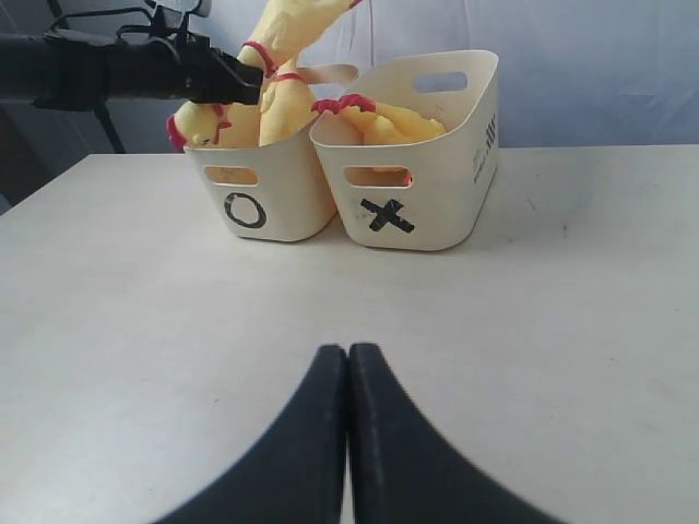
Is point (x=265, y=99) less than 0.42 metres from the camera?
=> no
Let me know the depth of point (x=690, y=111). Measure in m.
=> about 0.753 metres
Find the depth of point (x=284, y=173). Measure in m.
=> about 0.610 metres
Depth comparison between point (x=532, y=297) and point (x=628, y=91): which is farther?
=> point (x=628, y=91)
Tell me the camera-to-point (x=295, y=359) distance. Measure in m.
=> about 0.524 metres
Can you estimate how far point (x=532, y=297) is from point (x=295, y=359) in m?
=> about 0.236 metres
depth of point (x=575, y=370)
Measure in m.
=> about 0.440 metres
